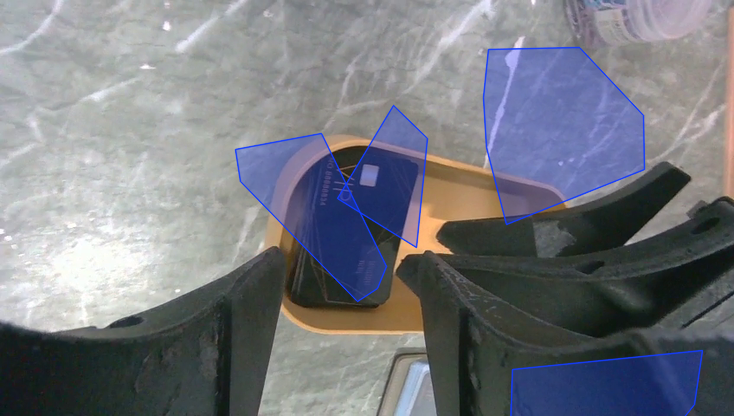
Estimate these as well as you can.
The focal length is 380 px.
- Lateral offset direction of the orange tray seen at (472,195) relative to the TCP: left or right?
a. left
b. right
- b
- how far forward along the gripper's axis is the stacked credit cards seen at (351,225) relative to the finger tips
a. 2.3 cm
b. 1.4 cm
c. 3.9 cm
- c
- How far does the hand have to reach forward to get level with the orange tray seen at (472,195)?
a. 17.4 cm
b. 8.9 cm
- b
